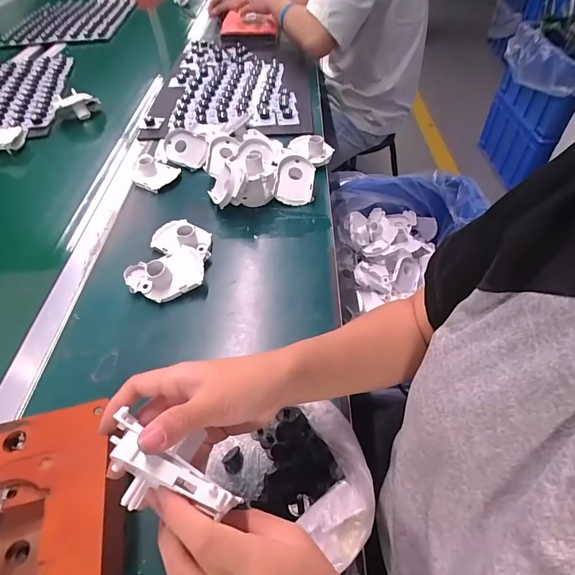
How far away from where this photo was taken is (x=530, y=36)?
128.4 cm

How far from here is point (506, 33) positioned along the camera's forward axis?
1908 mm

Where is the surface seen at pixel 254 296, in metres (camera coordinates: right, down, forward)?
(-0.044, 0.012, 0.495)

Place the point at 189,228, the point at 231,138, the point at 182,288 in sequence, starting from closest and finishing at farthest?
the point at 182,288, the point at 189,228, the point at 231,138

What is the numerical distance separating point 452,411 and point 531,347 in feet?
0.23

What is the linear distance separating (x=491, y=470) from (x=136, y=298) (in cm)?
42.5

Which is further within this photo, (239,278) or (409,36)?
(409,36)

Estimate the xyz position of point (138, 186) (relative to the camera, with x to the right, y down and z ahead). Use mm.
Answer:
(-256, -173, 645)

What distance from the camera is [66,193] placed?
82.3cm

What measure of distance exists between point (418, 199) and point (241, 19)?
2.233 feet

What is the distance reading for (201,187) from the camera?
2.108 feet

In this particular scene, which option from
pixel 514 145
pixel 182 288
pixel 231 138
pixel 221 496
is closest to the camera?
pixel 221 496

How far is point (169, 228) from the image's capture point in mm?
556

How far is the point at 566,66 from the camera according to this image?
46.22 inches

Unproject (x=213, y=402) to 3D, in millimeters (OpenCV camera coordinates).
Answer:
(-48, 75, 245)

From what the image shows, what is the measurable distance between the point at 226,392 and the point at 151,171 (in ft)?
1.71

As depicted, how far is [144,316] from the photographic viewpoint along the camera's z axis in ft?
1.56

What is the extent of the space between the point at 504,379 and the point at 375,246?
676 millimetres

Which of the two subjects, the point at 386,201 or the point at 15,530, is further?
the point at 386,201

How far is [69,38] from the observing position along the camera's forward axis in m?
1.11

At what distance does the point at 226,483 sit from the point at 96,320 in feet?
0.86

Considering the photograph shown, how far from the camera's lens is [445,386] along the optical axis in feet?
0.89

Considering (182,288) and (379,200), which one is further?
(379,200)
